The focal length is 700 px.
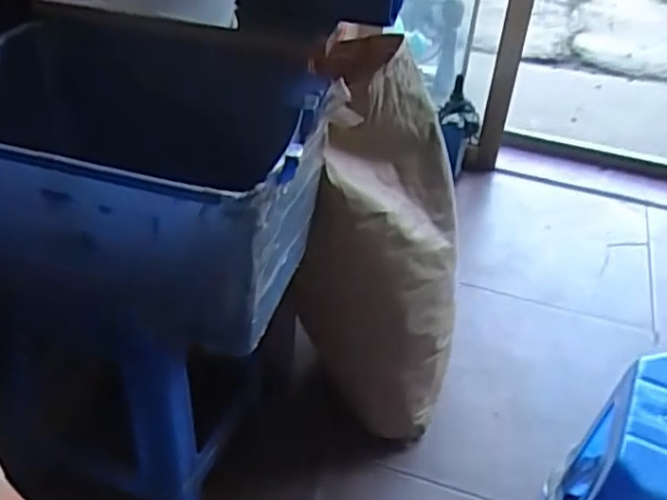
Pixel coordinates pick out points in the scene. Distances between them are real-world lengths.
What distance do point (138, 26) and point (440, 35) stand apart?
167.3 cm

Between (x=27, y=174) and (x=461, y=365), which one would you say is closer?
(x=27, y=174)

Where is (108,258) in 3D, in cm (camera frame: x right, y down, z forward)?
(-28.5, 1.0, 89.1)

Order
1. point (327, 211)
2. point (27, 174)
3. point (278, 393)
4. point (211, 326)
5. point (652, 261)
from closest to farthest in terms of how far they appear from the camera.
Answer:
point (27, 174), point (211, 326), point (327, 211), point (278, 393), point (652, 261)

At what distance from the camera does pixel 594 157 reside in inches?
90.48

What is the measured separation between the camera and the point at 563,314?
67.87 inches

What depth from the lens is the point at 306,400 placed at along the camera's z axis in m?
1.337

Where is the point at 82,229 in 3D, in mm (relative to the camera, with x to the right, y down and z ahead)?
(-304, -25, 854)

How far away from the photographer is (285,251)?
3.167ft

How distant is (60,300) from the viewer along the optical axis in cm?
101.4

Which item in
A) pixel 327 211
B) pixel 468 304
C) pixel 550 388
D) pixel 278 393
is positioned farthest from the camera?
pixel 468 304

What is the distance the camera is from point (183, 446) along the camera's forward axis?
110.7 cm

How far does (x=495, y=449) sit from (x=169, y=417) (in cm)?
62.2

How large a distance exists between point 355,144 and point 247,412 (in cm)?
51.1

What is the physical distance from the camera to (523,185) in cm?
212.8

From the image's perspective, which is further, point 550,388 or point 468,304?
point 468,304

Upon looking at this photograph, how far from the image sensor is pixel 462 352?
163.9cm

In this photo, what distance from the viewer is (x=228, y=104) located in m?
1.050

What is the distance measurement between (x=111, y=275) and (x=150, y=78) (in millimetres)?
340

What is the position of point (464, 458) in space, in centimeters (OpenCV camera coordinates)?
(24.4, 38.8, 130.8)

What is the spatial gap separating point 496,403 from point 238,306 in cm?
79.3

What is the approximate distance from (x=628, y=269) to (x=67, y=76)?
1.511m

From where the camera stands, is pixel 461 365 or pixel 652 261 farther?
pixel 652 261
